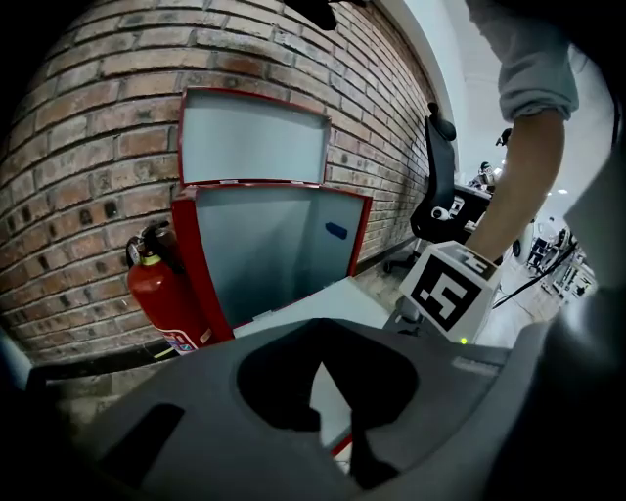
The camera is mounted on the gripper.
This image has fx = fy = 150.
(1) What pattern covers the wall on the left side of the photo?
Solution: Brick
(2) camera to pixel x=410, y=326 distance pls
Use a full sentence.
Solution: Relative to the camera, pixel x=410, y=326 sits at a depth of 0.152 m.
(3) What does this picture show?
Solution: A wide-angle view from a gripper facing an open red-edged box and a red fire extinguisher by a wall, with a person's arm and a cluttered room to the right.
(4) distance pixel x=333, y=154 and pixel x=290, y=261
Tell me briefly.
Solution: Straight-line distance, pixel x=333, y=154 to pixel x=290, y=261: 0.376 m.
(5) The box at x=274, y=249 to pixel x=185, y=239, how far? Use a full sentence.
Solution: Taking depth into account, the box at x=274, y=249 and pixel x=185, y=239 are 0.294 m apart.
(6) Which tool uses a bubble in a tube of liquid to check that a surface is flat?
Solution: A spirit level
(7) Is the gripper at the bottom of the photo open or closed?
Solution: The gripper looks open.
